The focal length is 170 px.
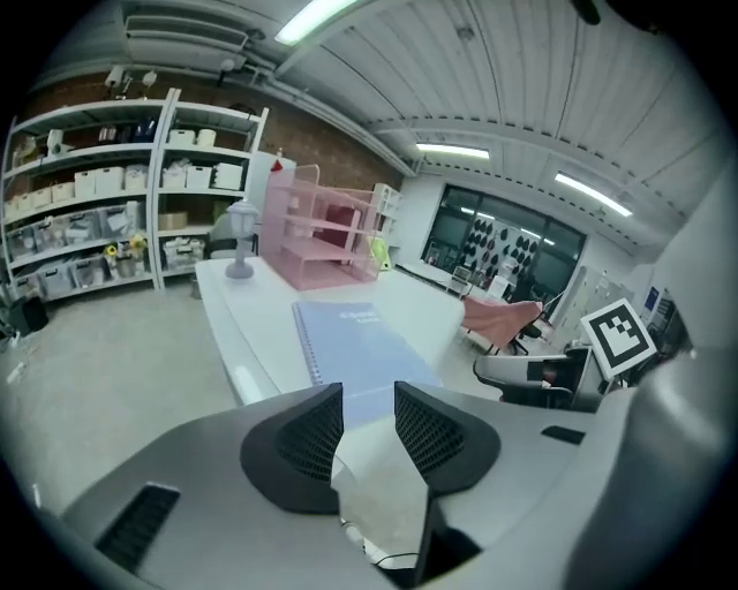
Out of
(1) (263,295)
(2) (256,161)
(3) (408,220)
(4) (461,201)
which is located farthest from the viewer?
(3) (408,220)

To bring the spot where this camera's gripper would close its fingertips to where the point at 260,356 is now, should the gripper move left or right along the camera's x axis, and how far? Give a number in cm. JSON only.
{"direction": "left", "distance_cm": 15.6}

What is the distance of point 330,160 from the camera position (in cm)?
263.1

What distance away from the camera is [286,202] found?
39.6cm

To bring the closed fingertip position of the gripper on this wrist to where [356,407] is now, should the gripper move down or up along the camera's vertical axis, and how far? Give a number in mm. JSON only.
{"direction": "down", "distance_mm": 77}

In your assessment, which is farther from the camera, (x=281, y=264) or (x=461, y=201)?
(x=461, y=201)

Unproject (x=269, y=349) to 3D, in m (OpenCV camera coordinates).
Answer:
(-0.143, 0.077, 0.233)

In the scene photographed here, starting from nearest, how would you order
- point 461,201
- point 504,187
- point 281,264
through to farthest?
point 281,264, point 504,187, point 461,201

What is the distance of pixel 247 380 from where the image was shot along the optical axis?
0.581 feet

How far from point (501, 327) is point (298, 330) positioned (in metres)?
1.930

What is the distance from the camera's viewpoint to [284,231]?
42.0cm

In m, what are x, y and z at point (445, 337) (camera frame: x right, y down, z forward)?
(0.200, 0.099, 0.411)

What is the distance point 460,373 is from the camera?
1.552 meters

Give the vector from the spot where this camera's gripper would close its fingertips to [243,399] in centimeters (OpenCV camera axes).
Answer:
(-14.5, 6.1, 4.5)

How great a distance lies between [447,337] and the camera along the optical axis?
421mm

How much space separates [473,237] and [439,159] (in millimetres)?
1990

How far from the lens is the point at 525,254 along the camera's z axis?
3012mm

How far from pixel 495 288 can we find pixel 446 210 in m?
2.249

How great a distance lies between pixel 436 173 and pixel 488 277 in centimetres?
283.3

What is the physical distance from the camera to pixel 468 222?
363.2cm

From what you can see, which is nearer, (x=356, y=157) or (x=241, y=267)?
(x=241, y=267)

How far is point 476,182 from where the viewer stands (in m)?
3.170

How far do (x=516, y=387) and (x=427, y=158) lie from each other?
4834mm

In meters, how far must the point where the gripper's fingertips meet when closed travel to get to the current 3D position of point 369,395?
0.119

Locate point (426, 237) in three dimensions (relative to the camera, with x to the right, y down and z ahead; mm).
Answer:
(1539, -1544, 4214)

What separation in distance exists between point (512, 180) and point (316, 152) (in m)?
3.966

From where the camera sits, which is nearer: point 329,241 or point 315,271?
point 315,271
